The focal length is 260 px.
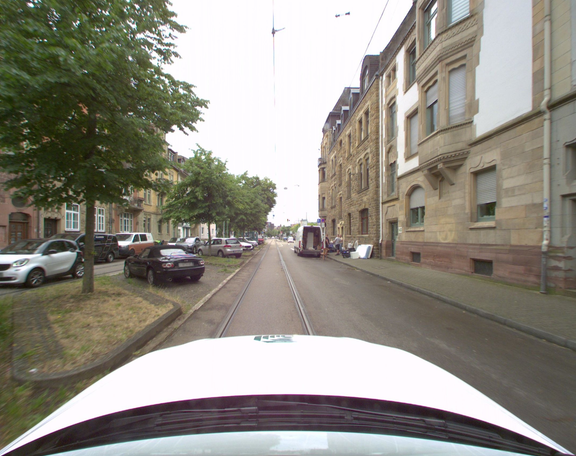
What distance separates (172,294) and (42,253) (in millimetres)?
6124

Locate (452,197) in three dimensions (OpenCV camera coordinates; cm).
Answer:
(634, -114, 1058)

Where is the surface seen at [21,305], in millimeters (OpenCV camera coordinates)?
(-4990, 1425, 4467)

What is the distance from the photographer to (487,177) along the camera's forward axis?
923 centimetres

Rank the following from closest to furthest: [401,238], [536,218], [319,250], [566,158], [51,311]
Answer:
[51,311] < [566,158] < [536,218] < [401,238] < [319,250]

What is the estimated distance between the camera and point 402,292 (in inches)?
313

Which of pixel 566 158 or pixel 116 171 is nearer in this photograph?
pixel 116 171

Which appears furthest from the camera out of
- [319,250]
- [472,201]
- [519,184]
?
[319,250]

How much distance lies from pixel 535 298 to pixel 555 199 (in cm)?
249

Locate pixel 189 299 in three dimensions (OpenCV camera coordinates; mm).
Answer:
(-2292, 1626, 5778)

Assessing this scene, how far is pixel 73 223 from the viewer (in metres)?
18.8

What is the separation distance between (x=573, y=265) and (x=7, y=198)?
23.9 m

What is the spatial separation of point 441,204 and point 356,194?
10709 mm

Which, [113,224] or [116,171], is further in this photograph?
[113,224]

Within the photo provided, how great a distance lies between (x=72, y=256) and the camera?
9.11m

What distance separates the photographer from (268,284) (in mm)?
8452

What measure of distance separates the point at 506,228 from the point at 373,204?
32.8ft

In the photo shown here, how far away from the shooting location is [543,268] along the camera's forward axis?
6987 millimetres

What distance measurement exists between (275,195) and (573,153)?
147 ft

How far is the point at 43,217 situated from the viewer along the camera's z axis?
15.9m

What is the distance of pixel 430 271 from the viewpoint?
445 inches

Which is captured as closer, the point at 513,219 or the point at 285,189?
the point at 513,219

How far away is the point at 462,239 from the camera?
32.8 feet
